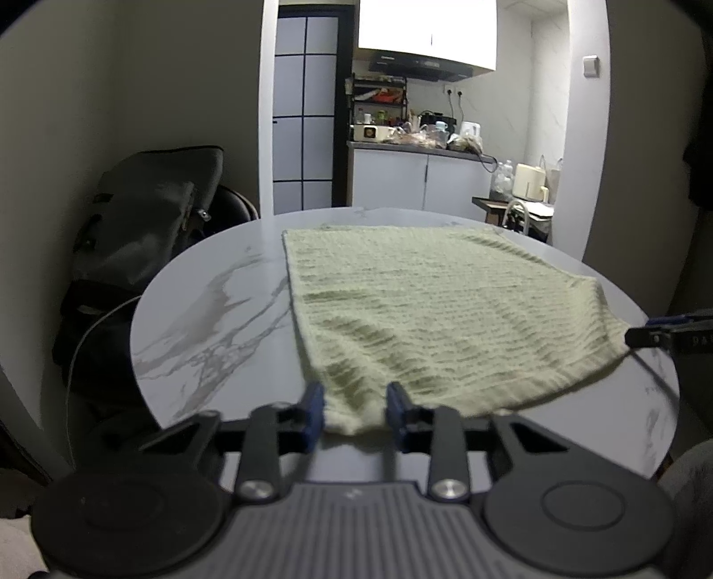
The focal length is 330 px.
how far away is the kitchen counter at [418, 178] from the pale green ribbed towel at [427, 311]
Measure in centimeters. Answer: 199.6
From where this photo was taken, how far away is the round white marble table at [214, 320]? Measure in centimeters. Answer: 23.7
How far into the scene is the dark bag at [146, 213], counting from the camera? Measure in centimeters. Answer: 60.5
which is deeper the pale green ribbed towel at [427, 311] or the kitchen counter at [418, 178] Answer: kitchen counter
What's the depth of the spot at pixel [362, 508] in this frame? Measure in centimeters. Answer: 5.4
